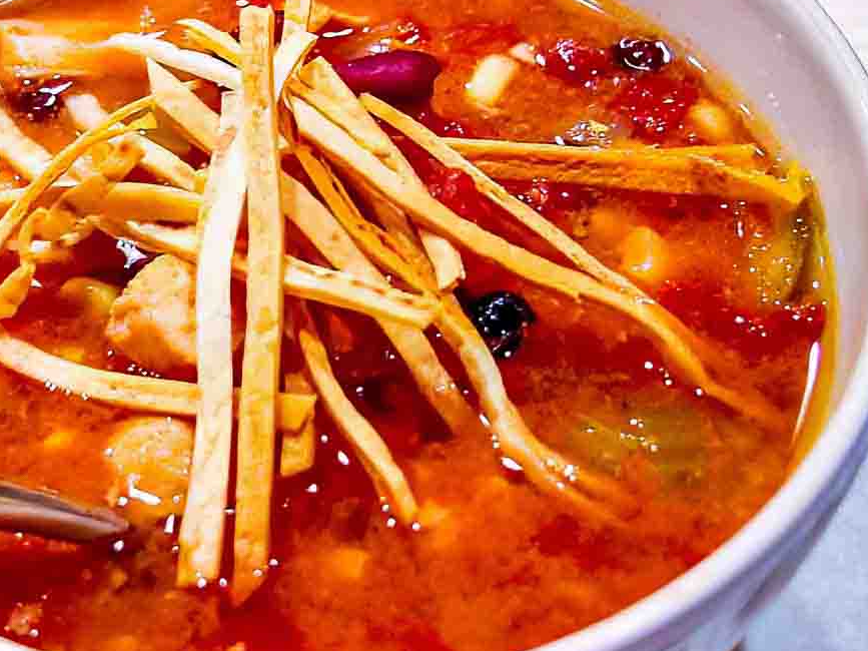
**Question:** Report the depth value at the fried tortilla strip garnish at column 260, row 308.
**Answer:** approx. 23.0 centimeters

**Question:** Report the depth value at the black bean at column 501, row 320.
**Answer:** approx. 24.4 centimeters

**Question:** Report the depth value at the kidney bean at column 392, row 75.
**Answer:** approx. 26.5 centimeters

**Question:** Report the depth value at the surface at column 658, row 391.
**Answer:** approx. 24.2 centimeters

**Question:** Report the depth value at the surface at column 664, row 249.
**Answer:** approx. 25.3 centimeters

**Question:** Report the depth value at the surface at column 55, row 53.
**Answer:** approx. 27.8 centimeters

